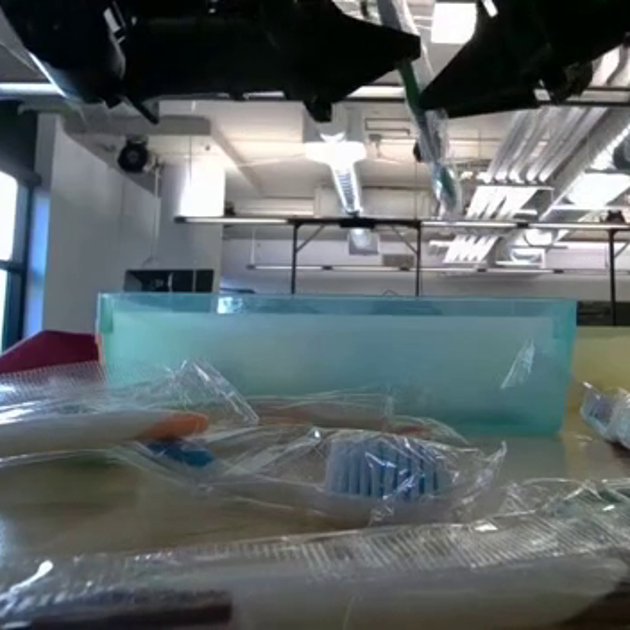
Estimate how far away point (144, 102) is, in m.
0.426
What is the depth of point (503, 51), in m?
0.360
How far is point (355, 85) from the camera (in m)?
0.456
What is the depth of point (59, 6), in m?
0.392
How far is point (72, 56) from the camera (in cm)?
40.4
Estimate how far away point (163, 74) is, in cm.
42.3
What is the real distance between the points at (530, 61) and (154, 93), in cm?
28.2
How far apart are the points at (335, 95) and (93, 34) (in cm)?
17.4
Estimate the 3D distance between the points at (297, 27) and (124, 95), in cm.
15.8
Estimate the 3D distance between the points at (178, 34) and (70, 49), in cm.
7.2
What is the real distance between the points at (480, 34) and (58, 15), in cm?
28.2
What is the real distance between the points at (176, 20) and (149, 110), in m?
0.066
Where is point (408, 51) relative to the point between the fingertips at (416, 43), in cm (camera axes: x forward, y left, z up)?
-0.5, 0.6, -0.8
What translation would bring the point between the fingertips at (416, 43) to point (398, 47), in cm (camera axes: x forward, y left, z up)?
-1.0, 1.4, -0.7
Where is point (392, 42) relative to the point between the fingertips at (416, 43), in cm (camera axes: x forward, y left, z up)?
-1.2, 1.7, -0.4
